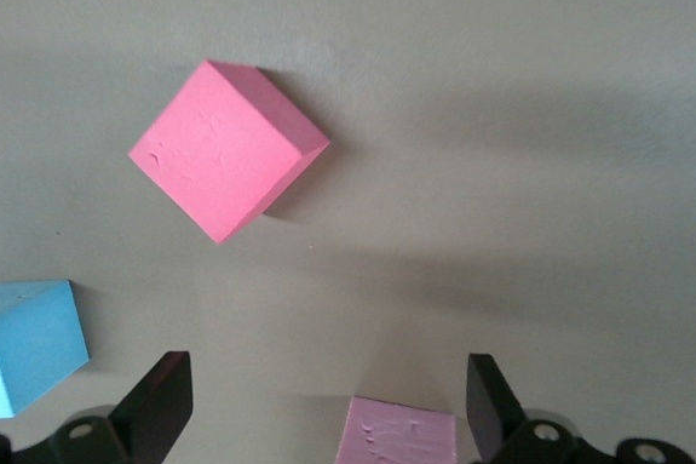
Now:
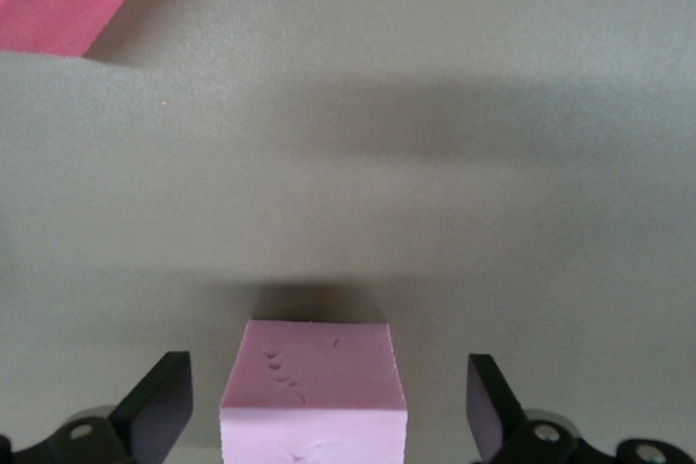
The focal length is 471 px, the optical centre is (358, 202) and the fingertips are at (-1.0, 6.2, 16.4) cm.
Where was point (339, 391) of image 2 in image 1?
out of view
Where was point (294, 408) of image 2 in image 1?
out of view
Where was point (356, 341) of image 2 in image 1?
[428, 427]
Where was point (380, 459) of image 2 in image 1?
out of view
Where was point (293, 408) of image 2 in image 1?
out of view
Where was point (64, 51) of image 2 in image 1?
[255, 218]
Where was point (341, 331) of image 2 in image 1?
[418, 416]
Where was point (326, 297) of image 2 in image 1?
[409, 386]
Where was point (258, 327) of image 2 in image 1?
[358, 404]
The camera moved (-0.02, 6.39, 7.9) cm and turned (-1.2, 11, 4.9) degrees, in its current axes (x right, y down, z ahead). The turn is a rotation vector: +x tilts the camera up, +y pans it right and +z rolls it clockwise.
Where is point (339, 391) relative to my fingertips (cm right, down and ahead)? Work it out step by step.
Match in image 1: out of view, so can't triangulate
Estimated depth ≈ 16.5 cm
Right of the camera = (x − centre x) × depth / focal length = (339 − 358) × 16.5 / 471 = -0.7 cm
Down from the camera = (y − centre y) × depth / focal length = (391 − 202) × 16.5 / 471 = 6.6 cm
From the fingertips = (right, down, depth) − fingertips = (-0.7, 6.6, 16.5) − (-1.0, 6.2, 16.4) = (0.3, 0.4, 0.1) cm
Between the fingers? yes
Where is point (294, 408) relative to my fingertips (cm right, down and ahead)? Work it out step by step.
Match in image 1: out of view, so can't triangulate
Estimated depth ≈ 15.5 cm
Right of the camera = (x − centre x) × depth / focal length = (294 − 358) × 15.5 / 471 = -2.1 cm
Down from the camera = (y − centre y) × depth / focal length = (408 − 202) × 15.5 / 471 = 6.8 cm
From the fingertips = (right, down, depth) − fingertips = (-2.1, 6.8, 15.5) − (-1.0, 6.2, 16.4) = (-1.1, 0.6, -0.9) cm
Between the fingers? yes
